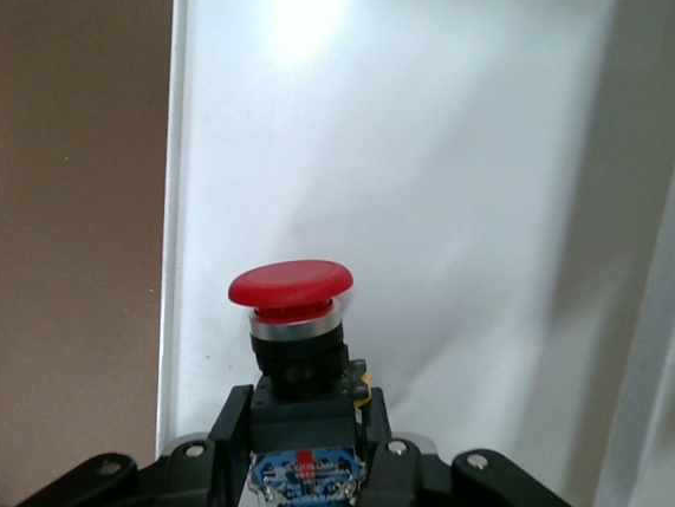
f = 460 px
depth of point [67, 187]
About 32.6 cm
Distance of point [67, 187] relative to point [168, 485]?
About 29.1 cm
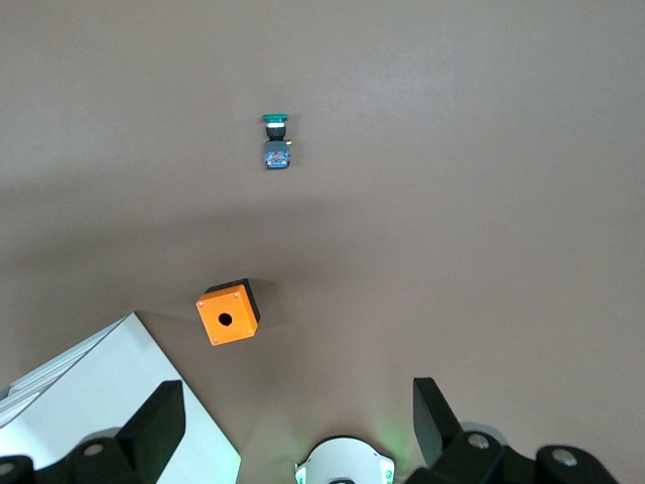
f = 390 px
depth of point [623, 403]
About 70.5 cm
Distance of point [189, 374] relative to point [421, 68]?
About 64.4 cm
